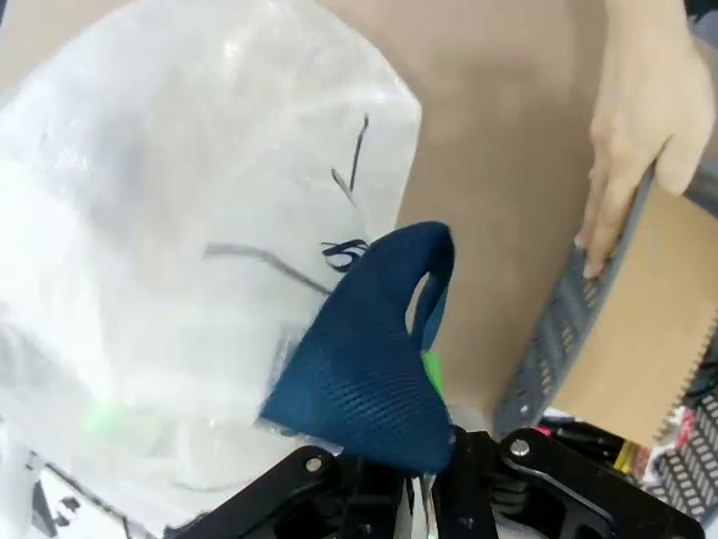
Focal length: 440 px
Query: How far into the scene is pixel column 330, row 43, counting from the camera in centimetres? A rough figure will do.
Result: About 33 centimeters
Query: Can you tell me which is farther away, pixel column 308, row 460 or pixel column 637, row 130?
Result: Pixel column 637, row 130
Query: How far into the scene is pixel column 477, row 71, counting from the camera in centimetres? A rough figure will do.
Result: About 33 centimeters
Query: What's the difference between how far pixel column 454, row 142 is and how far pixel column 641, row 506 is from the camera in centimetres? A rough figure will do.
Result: About 28 centimeters
